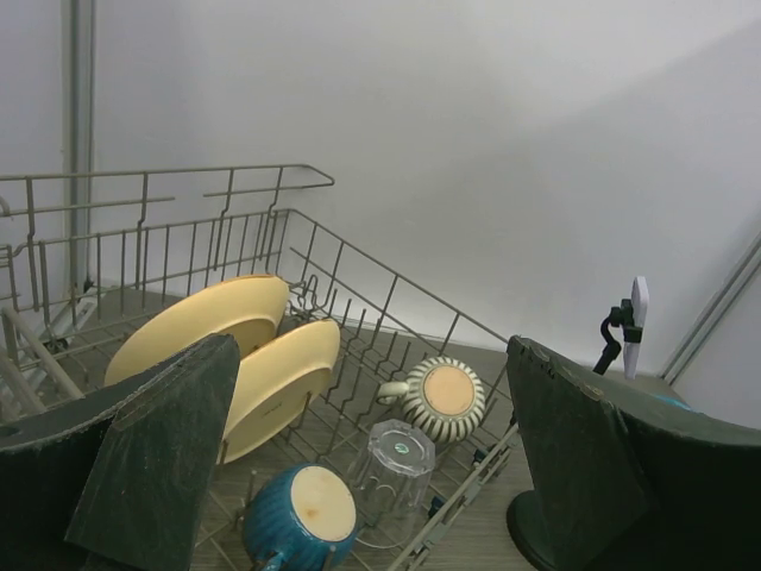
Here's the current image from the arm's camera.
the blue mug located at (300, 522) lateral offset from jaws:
left by 5.6cm
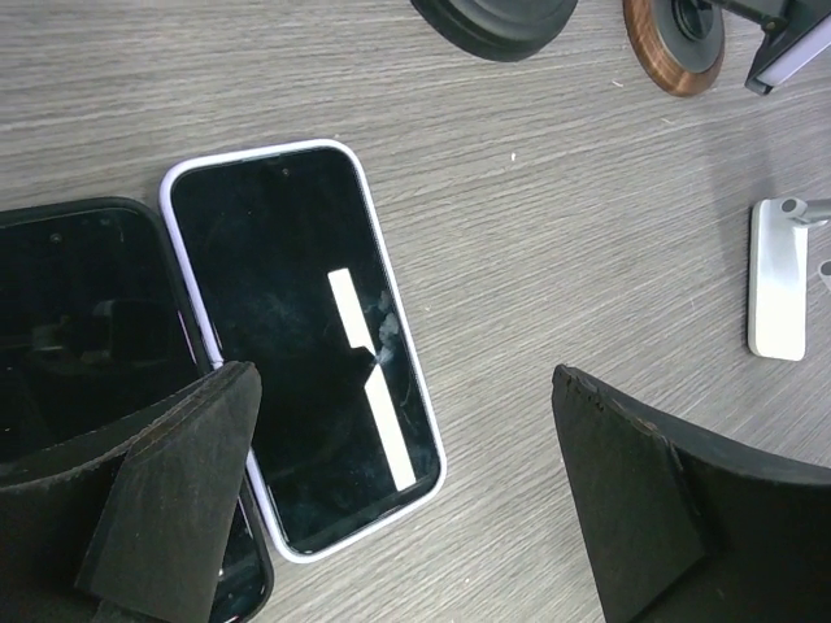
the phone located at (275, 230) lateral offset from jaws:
left by 4.7cm
